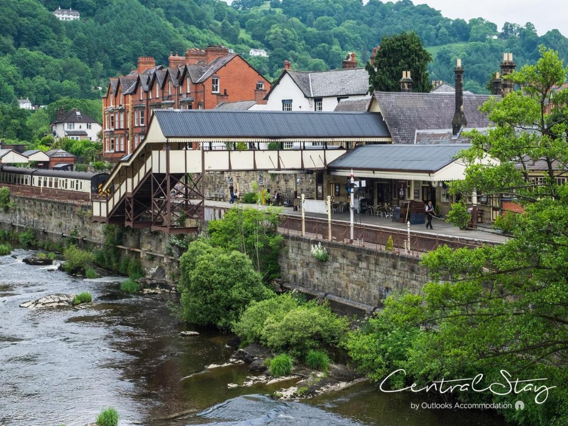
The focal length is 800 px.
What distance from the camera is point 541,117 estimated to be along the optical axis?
17.5 meters

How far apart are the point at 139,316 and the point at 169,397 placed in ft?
33.7

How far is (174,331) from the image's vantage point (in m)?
30.9

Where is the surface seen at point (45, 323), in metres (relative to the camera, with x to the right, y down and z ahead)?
(-9.51, 4.41, 32.12)

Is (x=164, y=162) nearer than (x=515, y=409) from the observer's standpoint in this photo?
No

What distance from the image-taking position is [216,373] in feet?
84.0

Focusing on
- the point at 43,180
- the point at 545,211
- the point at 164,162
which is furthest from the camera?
the point at 43,180

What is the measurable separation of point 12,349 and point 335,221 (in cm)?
1289

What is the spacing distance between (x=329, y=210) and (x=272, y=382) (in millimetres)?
8273

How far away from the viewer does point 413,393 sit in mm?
23203

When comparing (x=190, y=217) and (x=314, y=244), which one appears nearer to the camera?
(x=314, y=244)

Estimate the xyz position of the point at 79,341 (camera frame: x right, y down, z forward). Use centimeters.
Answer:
(-750, 469, 2947)

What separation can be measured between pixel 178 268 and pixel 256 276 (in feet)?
28.8

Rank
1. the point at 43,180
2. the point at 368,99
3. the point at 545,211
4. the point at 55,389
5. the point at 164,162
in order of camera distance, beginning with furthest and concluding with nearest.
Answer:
1. the point at 43,180
2. the point at 368,99
3. the point at 164,162
4. the point at 55,389
5. the point at 545,211

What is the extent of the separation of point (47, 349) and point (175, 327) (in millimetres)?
5161

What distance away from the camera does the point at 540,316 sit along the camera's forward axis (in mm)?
17031

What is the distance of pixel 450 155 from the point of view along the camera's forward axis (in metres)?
35.7

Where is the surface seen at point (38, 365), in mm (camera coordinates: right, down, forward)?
(-8125, 5044, 26594)

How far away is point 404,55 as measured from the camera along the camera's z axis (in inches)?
2378

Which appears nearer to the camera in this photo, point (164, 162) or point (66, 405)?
point (66, 405)

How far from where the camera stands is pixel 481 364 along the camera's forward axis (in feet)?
60.0

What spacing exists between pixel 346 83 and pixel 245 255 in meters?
34.7

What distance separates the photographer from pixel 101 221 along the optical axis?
43344 mm
